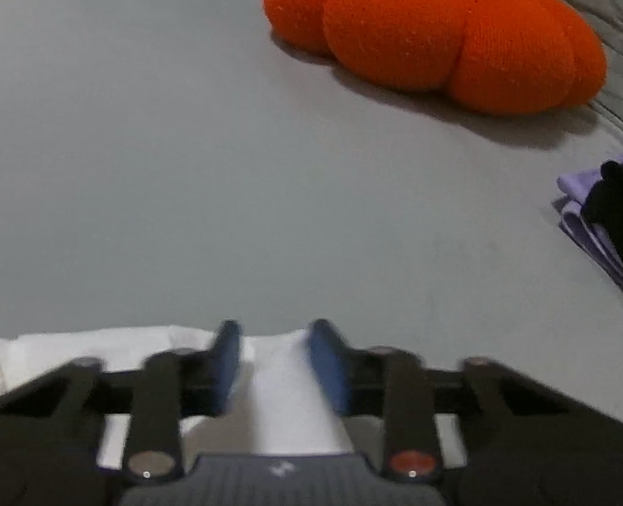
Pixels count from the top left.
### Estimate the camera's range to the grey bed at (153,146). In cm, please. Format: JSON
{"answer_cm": 27.9}

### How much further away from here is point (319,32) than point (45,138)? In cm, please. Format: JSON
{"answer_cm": 9.8}

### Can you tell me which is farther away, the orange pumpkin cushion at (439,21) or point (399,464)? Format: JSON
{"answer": "orange pumpkin cushion at (439,21)"}

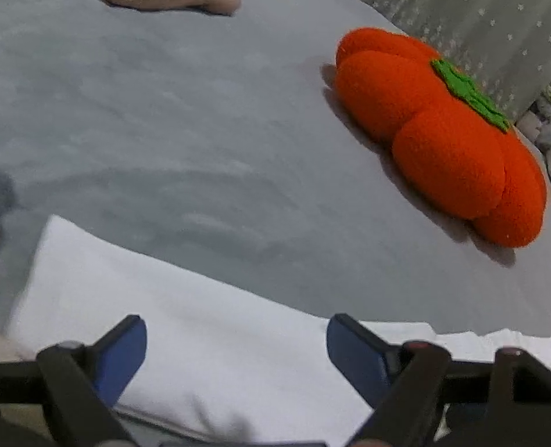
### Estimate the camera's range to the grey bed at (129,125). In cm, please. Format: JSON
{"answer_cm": 29.1}

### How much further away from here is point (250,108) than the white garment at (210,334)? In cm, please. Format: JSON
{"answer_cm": 18.0}

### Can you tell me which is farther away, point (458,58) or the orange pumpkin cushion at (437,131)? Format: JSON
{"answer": "point (458,58)"}

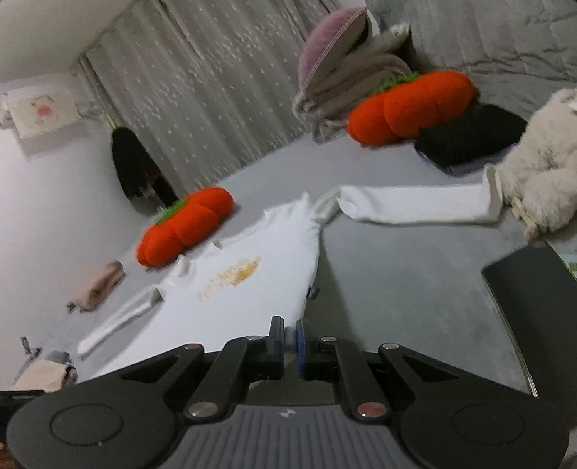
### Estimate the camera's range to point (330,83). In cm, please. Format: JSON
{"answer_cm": 103.0}

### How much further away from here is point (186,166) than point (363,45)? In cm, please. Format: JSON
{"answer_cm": 186.6}

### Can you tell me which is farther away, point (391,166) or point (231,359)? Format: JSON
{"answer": "point (391,166)"}

